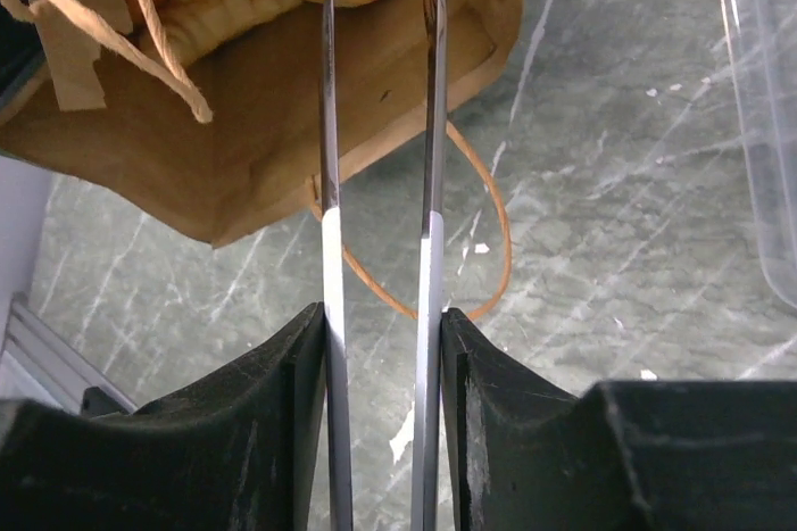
Does the TCP fall short of the paper bag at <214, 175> after 0.075 metres along its heading? Answer yes or no. -> yes
The gripper needs to line up with the silver tweezers at <434, 292>; what side-to-side move does that take? Tell me briefly. -> Roughly 0.014 metres to the right.
My fingers vs the paper bag: how far apart, left to right? Tell me briefly. -> Maybe 0.108 metres to the left.
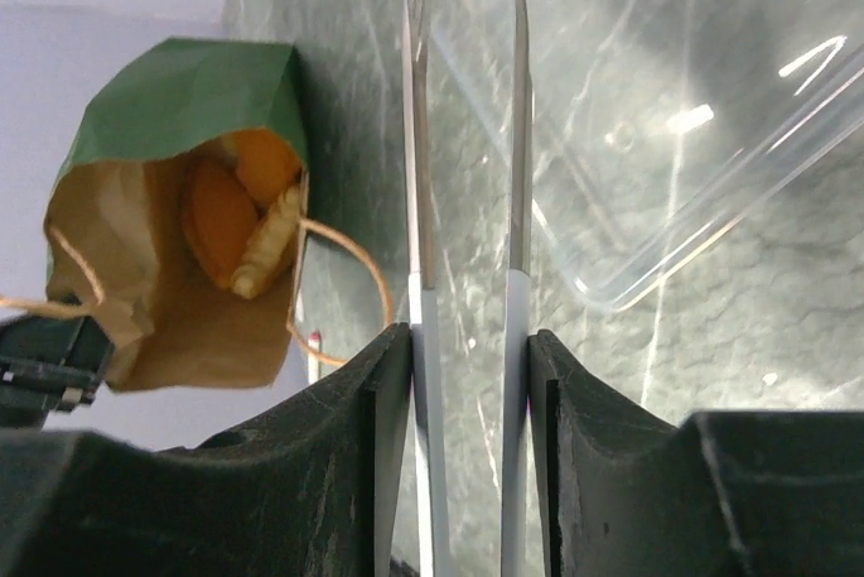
Does the TCP fall short of the dark green paper bag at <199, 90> after 0.1 metres along its heading? Answer yes or no. -> yes
The gripper needs to line up with the dark green paper bag; what side-to-side move does that take? Tell me briefly. -> Roughly 0.190 metres to the left.
My fingers vs the silver tweezers at <434, 532>: how far apart, left to right? Tell me briefly. -> Maybe 0.008 metres to the left.
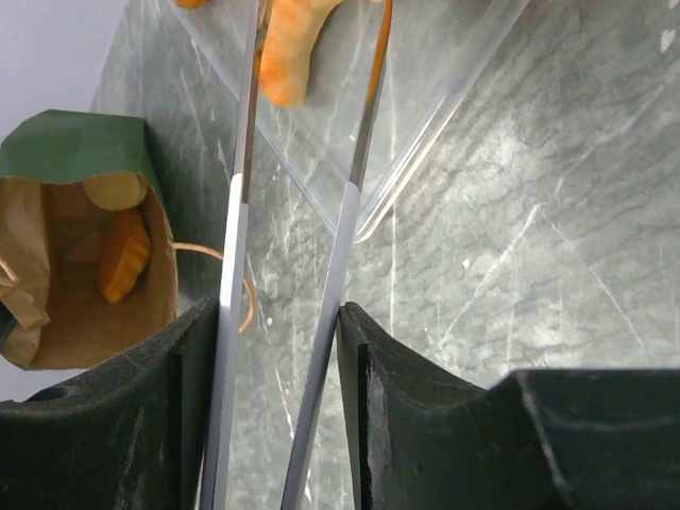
Does the TCP fall short of the bag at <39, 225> after 0.3 metres along its heading? Answer yes or no. -> no
The gripper needs to line up with the tweezers at <303, 441>; what side-to-side move does that take? Tell me briefly. -> Roughly 0.008 metres to the right.
My fingers vs the bag: how far apart, left to right? Tell me briefly. -> Maybe 0.229 metres to the left.
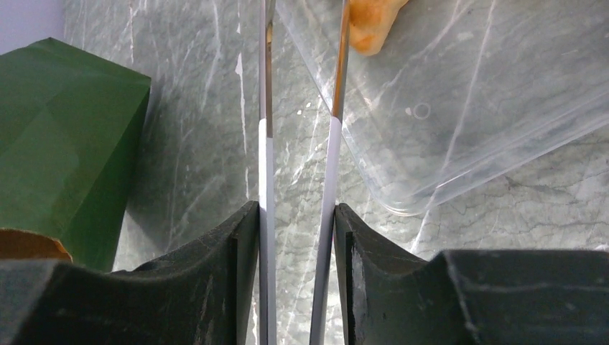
Does the TCP fall short of the tweezers at <330, 179> after 0.02 metres along its heading? Answer yes or no. -> no
The gripper needs to line up with the tweezers at <330, 179>; what side-to-side move does that take? Tell me briefly. -> Roughly 0.015 metres to the right.
